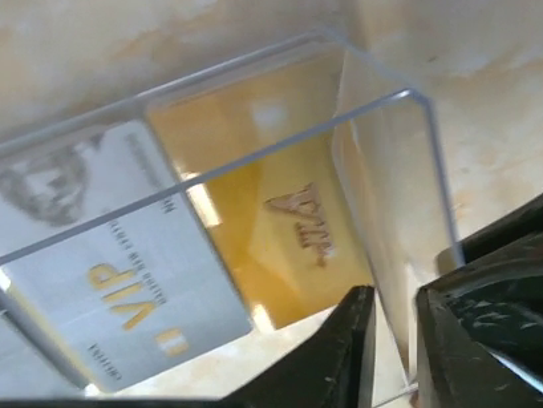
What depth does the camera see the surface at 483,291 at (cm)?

13.5 centimetres

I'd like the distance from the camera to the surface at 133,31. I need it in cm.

16.5 centimetres

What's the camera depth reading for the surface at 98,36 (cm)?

16.5 centimetres

